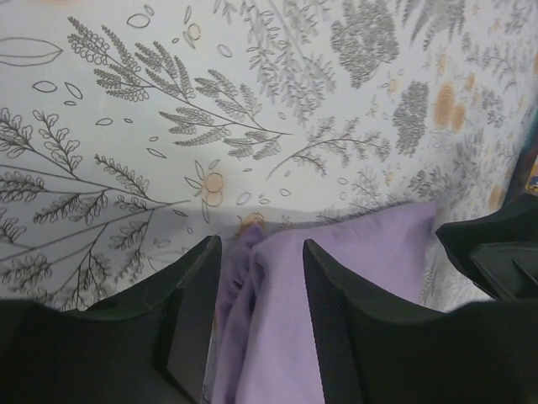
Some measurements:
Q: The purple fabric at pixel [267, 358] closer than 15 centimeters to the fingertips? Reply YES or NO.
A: YES
